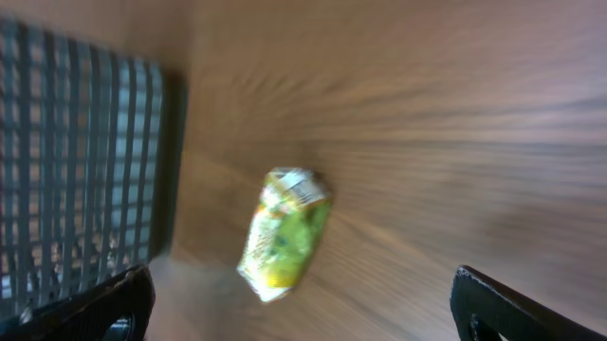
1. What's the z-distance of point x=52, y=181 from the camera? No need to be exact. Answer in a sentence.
I'd estimate 38cm.
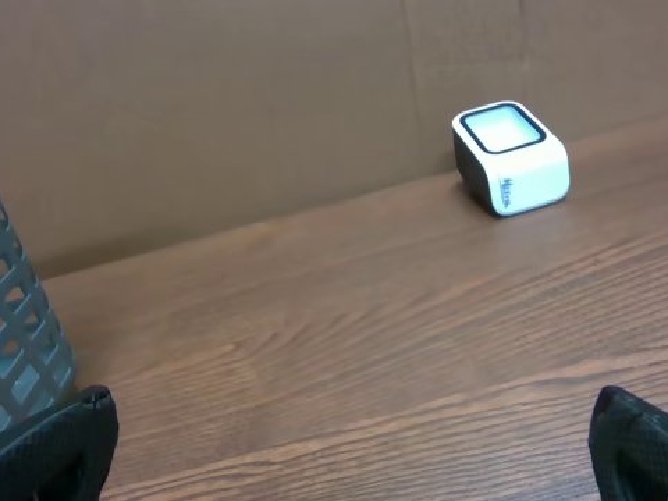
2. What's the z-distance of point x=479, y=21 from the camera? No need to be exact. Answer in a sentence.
I'd estimate 55cm.
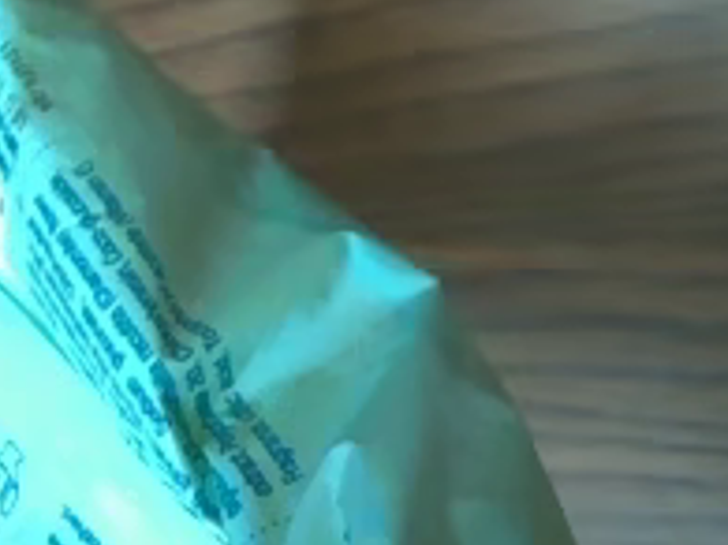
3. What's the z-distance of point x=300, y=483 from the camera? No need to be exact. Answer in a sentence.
I'd estimate 8cm.
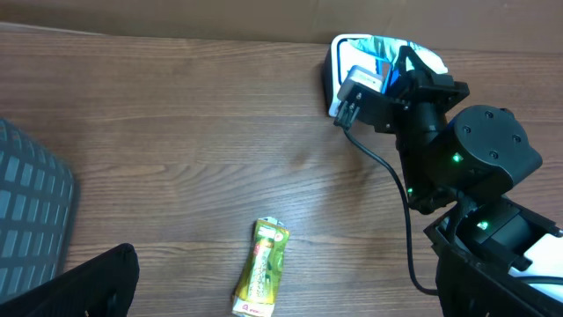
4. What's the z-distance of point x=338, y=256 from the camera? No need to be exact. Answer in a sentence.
I'd estimate 46cm.
